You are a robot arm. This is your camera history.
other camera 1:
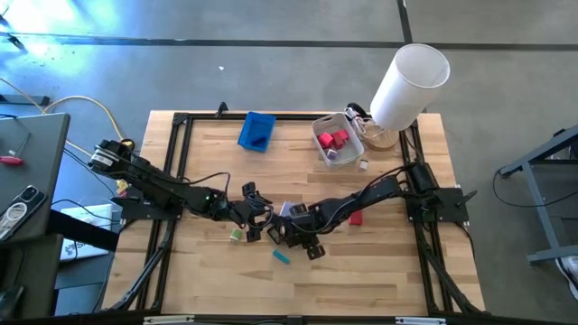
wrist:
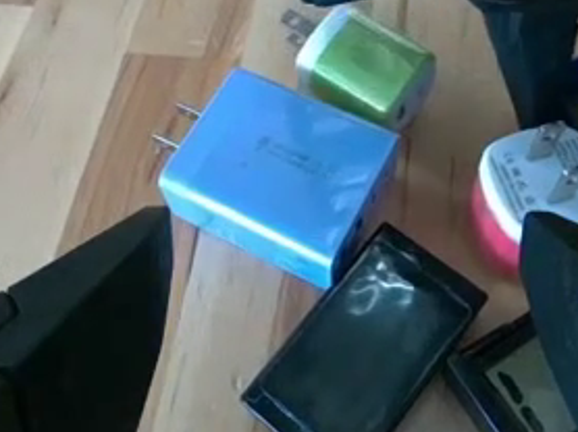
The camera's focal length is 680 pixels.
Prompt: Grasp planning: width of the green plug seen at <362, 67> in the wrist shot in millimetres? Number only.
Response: 29

